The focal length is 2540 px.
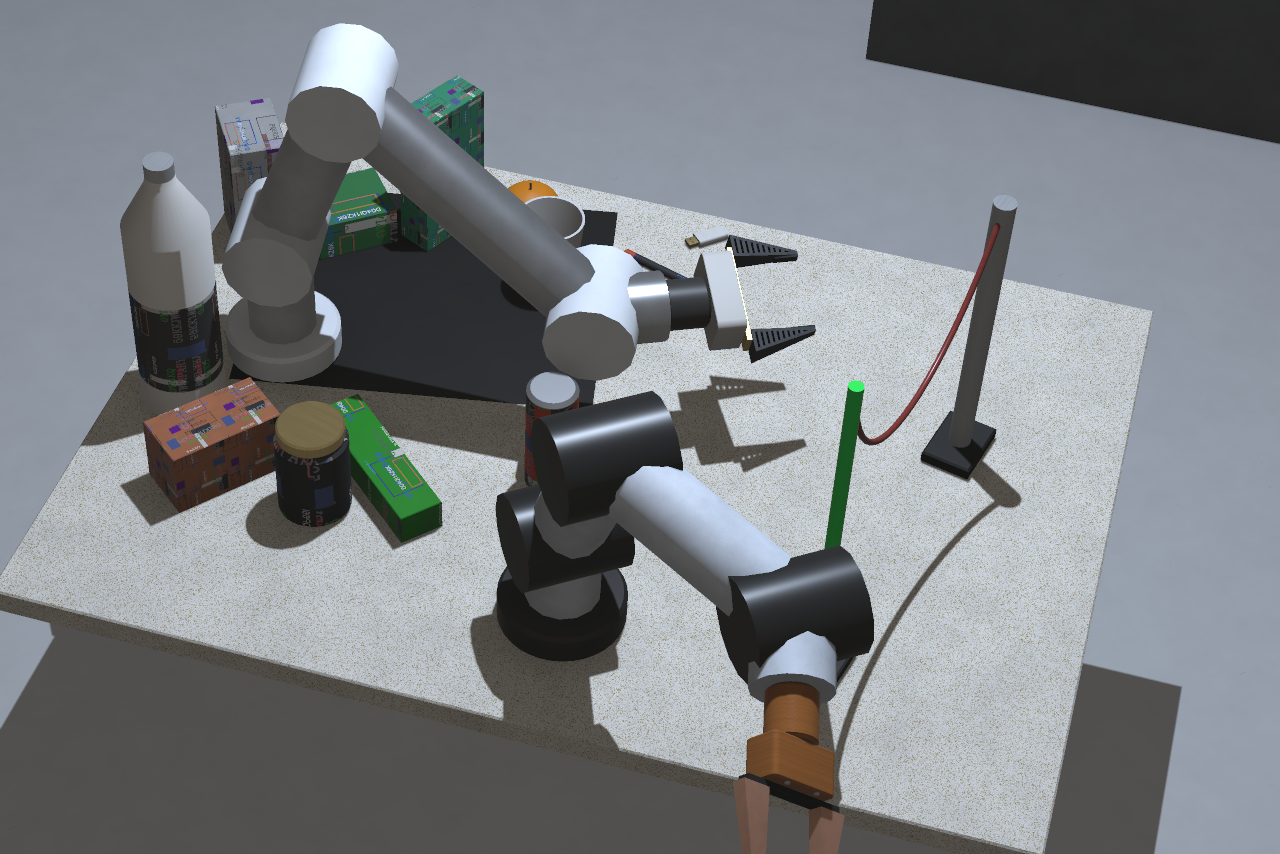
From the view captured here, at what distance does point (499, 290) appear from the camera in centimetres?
281.4

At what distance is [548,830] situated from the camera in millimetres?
3075

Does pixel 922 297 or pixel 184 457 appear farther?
pixel 922 297

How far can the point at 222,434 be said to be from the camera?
2.532 m

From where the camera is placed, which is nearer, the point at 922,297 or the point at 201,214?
the point at 201,214

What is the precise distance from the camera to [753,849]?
6.685ft

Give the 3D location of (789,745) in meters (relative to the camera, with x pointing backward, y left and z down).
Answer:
(-2.086, -0.123, 0.262)

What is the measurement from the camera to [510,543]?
2.394 meters

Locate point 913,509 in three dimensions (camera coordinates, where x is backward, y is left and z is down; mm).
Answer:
(-2609, -281, 85)

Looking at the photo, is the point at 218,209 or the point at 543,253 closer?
the point at 543,253

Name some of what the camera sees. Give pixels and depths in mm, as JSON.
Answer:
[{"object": "box", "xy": [388, 474], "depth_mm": 2560}]

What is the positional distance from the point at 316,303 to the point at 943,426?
68.3 cm

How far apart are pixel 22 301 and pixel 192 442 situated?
1267 mm

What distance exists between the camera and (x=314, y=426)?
2.492 metres

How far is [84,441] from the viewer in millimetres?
2623

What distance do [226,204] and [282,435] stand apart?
0.459 m

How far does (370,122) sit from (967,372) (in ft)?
2.140

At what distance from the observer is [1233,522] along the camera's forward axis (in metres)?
3.489
